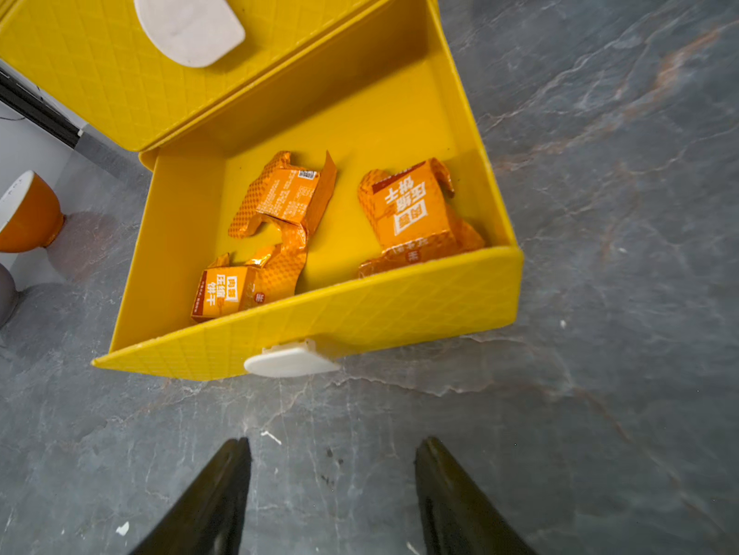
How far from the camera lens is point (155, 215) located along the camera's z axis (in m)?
0.183

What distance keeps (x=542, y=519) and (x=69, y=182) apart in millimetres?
700

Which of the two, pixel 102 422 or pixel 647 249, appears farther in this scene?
pixel 102 422

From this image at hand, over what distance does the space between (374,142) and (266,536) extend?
0.693 feet

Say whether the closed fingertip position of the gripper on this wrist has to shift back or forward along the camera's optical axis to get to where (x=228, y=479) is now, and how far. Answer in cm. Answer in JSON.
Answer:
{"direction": "back", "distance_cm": 2.2}

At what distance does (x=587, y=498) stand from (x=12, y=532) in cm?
37.5

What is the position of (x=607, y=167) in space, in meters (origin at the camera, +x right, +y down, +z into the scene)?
(0.103, -0.045, 0.150)

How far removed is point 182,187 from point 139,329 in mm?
102

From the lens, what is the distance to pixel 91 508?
185mm

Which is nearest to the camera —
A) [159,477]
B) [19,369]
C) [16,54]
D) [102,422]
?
[16,54]

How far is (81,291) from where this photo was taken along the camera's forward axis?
0.996ft

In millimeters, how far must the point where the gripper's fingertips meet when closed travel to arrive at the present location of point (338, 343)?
48

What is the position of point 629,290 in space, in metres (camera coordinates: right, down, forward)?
(0.096, 0.004, 0.129)

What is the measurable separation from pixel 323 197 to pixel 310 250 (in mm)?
33

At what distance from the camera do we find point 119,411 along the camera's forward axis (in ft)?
0.688

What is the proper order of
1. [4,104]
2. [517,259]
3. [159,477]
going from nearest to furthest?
[517,259] → [159,477] → [4,104]

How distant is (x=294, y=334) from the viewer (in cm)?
12.1

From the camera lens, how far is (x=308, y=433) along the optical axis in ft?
0.500

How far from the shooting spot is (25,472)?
0.225 metres

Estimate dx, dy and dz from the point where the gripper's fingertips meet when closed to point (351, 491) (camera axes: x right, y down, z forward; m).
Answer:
(0.003, 0.036, 0.040)

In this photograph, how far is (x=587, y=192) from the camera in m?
0.149

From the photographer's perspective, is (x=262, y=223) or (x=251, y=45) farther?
(x=262, y=223)

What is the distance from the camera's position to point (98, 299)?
0.282m

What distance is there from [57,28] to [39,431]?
0.986ft

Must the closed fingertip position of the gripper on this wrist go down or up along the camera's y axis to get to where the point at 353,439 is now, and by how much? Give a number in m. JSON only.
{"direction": "down", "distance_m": 0.019}

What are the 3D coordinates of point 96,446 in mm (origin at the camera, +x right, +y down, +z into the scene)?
(-201, 116, 205)

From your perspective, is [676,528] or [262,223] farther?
[262,223]
